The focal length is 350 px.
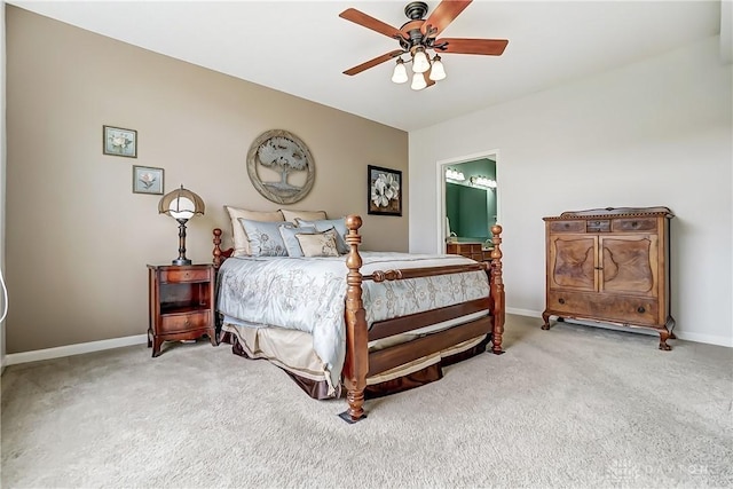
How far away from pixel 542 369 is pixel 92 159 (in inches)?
152

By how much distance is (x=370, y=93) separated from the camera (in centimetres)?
418

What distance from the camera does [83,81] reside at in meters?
2.92

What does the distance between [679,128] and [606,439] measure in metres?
3.17

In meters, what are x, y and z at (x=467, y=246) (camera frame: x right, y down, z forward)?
(1.68, 0.04, 5.85)

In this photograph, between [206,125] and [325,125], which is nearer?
[206,125]

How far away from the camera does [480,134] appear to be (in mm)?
4777

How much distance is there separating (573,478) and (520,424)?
389 millimetres

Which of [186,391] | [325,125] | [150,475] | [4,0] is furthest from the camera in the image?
[325,125]

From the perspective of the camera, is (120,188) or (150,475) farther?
(120,188)

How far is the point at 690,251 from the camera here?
3.22 m

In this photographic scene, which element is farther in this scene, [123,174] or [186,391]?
[123,174]

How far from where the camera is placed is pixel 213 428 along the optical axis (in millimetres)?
1680

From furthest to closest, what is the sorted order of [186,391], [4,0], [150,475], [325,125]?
1. [325,125]
2. [4,0]
3. [186,391]
4. [150,475]

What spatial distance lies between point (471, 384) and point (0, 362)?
3087 millimetres

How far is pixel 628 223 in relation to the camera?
3.17 m

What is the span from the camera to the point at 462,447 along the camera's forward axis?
1.52 metres

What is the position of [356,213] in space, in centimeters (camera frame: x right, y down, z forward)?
(-13, -43, 489)

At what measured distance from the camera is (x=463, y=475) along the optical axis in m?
1.34

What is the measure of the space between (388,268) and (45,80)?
10.1 ft

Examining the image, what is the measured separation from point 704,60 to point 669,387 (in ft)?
9.62

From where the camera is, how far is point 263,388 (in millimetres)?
2166

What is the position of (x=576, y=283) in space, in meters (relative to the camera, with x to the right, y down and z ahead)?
(2.06, 0.38, 3.46)
